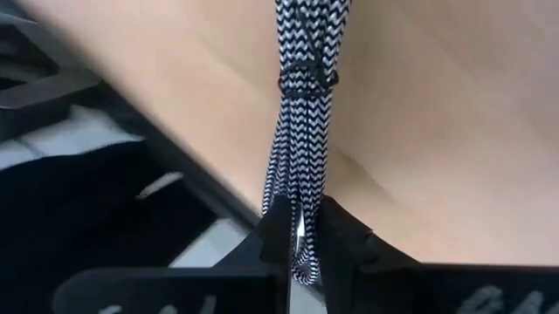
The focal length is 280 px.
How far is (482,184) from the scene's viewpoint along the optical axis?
0.309 ft

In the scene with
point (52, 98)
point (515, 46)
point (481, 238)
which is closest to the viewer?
point (515, 46)

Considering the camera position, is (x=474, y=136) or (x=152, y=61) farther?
(x=152, y=61)

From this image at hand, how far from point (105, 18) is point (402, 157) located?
0.438 ft

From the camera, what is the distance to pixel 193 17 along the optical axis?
10.5 cm

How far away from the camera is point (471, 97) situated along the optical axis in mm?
84

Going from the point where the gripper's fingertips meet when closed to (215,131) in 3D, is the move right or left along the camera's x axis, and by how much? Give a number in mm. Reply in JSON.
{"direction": "left", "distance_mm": 38}

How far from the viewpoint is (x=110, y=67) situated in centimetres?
13.2

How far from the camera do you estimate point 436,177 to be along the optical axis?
99 mm

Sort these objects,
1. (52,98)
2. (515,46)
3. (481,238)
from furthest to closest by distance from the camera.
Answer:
(52,98)
(481,238)
(515,46)

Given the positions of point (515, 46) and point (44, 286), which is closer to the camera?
point (515, 46)

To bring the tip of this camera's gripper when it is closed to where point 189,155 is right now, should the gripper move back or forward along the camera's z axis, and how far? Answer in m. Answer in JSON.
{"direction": "forward", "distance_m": 0.030}

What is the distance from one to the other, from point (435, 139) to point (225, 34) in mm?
82

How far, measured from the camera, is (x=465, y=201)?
99 mm

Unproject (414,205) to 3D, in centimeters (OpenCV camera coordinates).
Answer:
(5.2, 1.8, 10.7)

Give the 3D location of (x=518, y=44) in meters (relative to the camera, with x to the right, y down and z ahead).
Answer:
(0.064, -0.030, 0.074)

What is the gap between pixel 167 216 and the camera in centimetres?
16.9

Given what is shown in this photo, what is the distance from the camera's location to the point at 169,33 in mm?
111

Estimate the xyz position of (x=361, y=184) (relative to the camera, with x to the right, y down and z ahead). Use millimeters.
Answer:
(33, 10, 111)

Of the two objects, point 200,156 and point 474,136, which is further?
point 200,156

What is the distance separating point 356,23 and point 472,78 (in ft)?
0.123

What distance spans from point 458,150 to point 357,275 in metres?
0.060

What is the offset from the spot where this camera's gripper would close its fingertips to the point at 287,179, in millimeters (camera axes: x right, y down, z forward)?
(-7, -12, -12)

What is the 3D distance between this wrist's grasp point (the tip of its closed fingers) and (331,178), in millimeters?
17

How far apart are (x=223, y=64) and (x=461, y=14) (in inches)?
3.08

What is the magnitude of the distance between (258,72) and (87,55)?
0.090m

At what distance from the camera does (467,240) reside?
0.106 metres
